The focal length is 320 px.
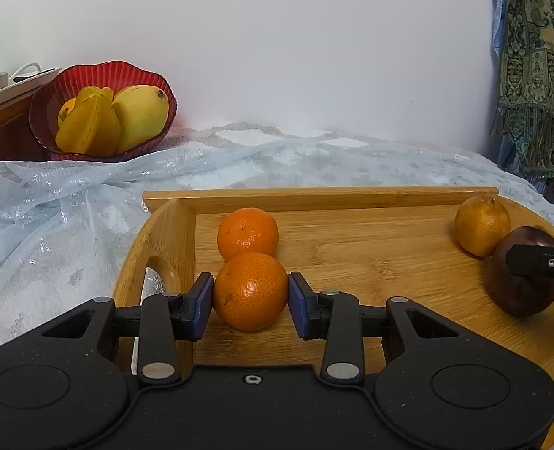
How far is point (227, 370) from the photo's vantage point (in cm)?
6.4

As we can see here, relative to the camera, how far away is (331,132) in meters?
0.571

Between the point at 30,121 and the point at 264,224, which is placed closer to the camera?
the point at 264,224

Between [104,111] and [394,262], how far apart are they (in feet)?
1.067

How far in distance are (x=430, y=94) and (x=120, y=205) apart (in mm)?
621

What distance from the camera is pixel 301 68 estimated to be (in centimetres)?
52.0

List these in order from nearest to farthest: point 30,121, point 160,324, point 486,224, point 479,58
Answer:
1. point 160,324
2. point 486,224
3. point 30,121
4. point 479,58

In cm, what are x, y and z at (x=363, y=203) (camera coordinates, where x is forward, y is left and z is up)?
(27.7, -7.8, 1.9)

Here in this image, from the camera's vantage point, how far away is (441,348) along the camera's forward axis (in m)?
0.066

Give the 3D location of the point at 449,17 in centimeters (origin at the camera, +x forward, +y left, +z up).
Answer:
(47.6, -37.3, 41.7)

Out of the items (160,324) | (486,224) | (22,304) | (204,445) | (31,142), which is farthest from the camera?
(31,142)

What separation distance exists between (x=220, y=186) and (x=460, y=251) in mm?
236

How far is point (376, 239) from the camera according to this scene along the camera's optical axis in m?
0.244

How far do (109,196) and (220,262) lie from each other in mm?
139

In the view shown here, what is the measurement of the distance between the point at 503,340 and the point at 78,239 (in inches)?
12.92

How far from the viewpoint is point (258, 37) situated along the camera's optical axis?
1.563 feet

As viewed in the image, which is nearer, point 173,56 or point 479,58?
point 173,56

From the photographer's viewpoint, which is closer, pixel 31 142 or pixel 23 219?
pixel 23 219

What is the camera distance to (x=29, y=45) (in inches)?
15.23

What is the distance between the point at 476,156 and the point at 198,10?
2.030ft

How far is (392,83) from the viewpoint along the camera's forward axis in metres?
0.554

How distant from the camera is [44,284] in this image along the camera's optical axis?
18.0 cm

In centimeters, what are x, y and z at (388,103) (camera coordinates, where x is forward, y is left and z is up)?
(57.8, -23.0, 24.0)
